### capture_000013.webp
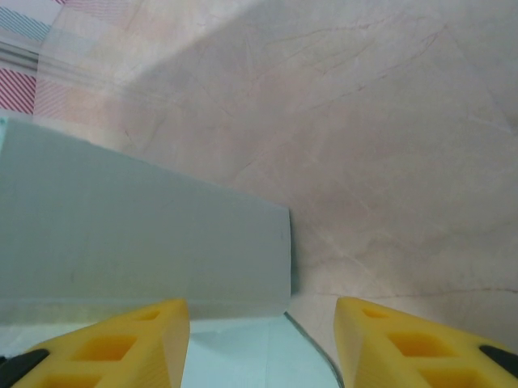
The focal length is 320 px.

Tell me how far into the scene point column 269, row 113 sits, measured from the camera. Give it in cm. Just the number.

15.2

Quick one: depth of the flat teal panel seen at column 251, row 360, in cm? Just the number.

14.8

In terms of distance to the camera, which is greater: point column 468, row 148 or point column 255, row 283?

point column 255, row 283

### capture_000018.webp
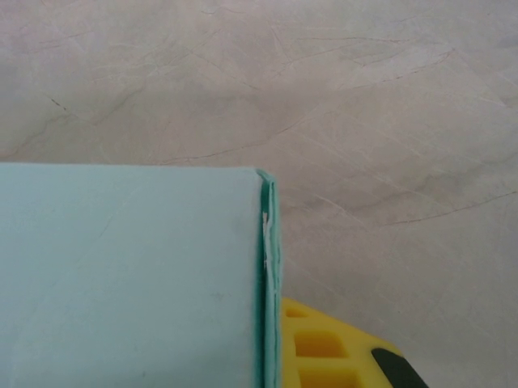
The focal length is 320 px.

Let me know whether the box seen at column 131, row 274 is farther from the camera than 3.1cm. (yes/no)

yes

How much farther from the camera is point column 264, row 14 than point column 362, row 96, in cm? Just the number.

3.3

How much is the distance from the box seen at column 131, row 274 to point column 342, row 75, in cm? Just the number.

15.4

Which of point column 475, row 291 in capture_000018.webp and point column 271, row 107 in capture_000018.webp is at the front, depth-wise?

point column 475, row 291 in capture_000018.webp

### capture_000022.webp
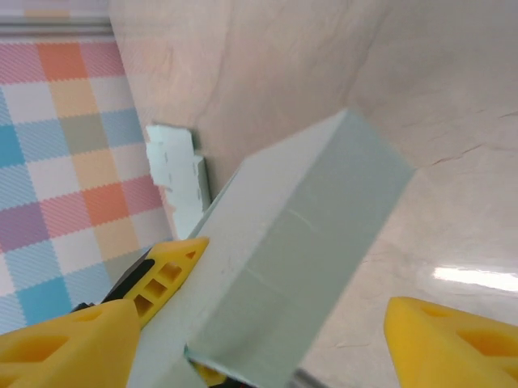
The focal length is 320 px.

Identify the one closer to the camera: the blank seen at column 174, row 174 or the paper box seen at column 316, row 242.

paper box

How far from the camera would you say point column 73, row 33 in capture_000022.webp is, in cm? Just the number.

73.5

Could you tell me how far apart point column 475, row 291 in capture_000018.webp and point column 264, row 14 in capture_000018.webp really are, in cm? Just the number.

19.1

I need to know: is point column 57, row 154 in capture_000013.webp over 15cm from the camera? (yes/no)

no

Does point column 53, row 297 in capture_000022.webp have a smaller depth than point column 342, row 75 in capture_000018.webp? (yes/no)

no

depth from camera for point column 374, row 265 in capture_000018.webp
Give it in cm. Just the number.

14.1

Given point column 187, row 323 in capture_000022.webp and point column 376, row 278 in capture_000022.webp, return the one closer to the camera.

point column 187, row 323 in capture_000022.webp

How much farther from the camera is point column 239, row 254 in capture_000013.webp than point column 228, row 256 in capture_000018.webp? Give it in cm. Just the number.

4.4

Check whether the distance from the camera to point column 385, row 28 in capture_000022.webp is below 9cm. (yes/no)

no

